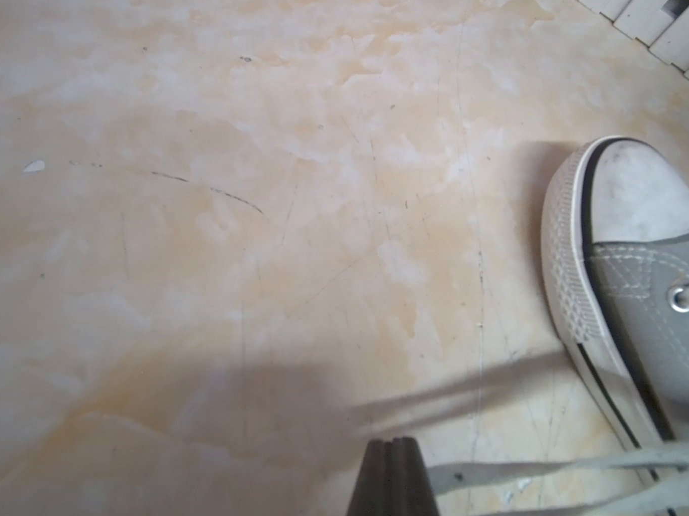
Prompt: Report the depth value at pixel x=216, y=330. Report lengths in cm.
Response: 13.3 cm.

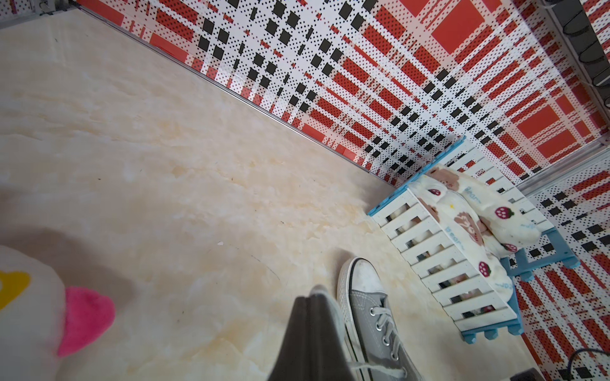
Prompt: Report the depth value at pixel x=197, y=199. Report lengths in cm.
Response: 27.9 cm.

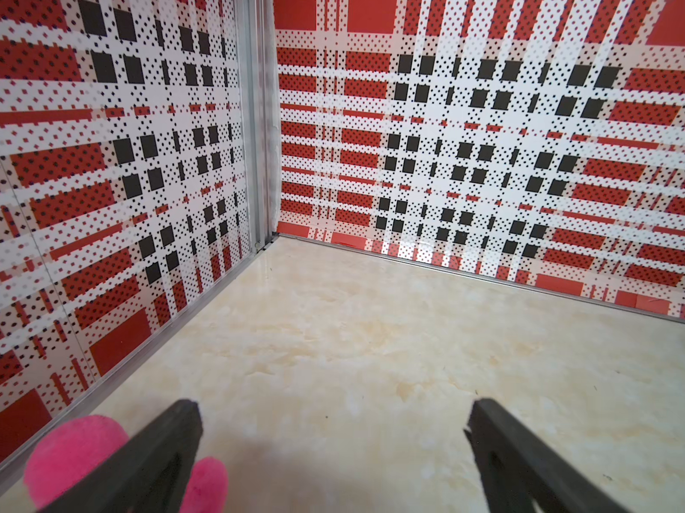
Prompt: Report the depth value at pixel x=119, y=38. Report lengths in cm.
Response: 25.3 cm.

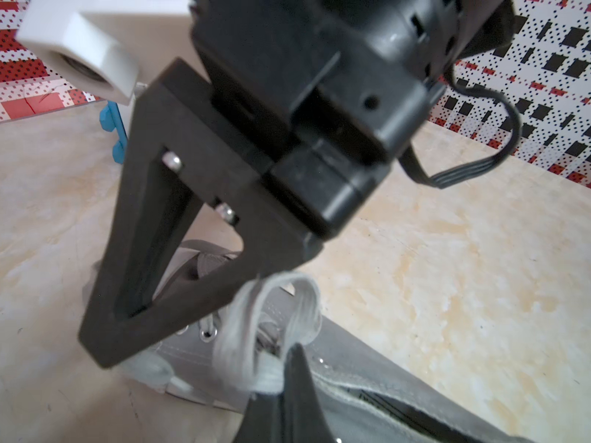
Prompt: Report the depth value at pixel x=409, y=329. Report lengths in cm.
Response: 20.9 cm.

